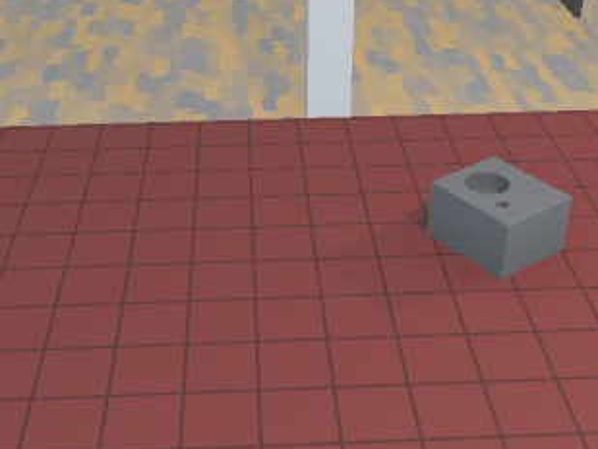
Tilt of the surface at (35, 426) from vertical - 90 degrees
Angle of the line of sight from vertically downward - 57 degrees
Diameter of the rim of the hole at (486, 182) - 3.2 cm
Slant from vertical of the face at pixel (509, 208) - 87 degrees
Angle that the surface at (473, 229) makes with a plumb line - 0 degrees
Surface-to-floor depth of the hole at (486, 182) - 1.3 cm
